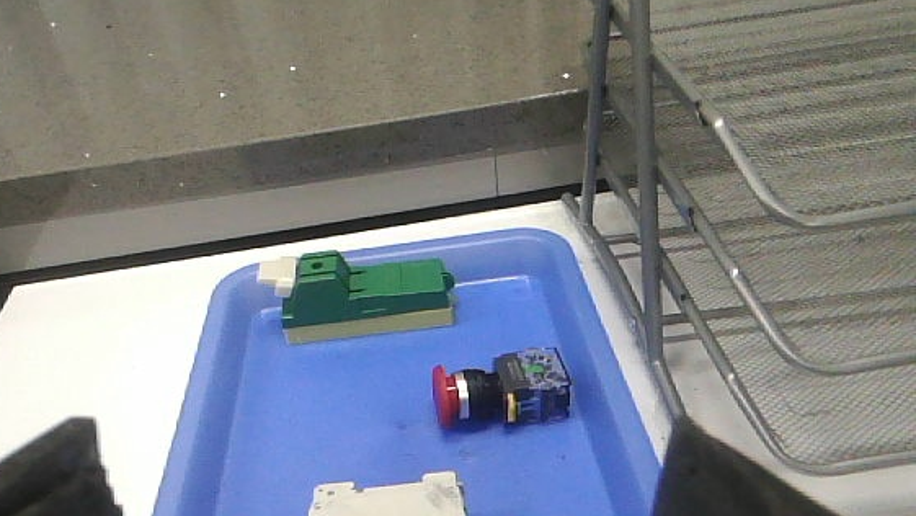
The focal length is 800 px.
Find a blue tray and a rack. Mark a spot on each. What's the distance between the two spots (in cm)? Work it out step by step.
Blue tray: pixel (280, 417), depth ≈ 50.0 cm
Rack: pixel (755, 80), depth ≈ 44.2 cm
Gap in the image plane ≈ 33.1 cm
Depth gap = 50.0 − 44.2 = 5.8 cm
Straight-line distance = √(gap in the image plane² + depth gap²) = √(33.1² + 5.8²) = 33.6 cm
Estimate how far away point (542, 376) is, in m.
0.457
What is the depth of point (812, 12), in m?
0.506
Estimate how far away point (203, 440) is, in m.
0.463
